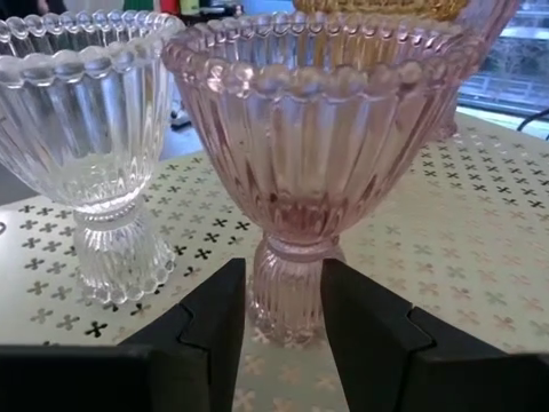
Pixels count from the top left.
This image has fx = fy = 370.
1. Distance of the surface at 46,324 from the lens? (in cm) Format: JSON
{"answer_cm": 12.4}
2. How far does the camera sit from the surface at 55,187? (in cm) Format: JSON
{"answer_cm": 9.9}
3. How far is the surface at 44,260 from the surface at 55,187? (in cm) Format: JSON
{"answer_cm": 7.0}
